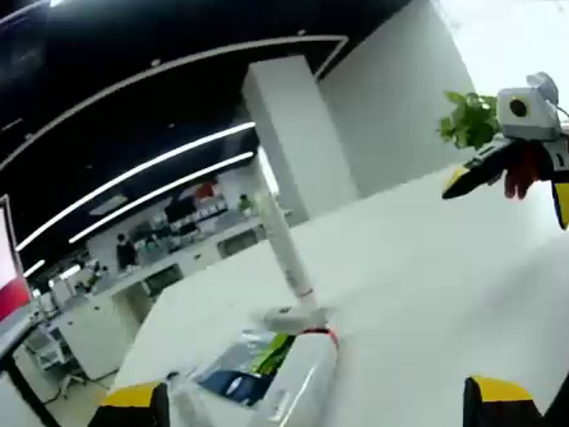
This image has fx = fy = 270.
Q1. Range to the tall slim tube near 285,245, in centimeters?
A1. Approximately 35.6 cm

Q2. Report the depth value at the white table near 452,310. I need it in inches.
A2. Approximately 9.2 in

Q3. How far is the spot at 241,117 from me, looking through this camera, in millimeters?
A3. Approximately 4739 mm

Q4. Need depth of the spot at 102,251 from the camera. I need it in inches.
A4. Approximately 202.5 in

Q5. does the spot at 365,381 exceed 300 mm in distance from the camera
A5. No

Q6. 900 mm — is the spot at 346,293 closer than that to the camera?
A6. Yes

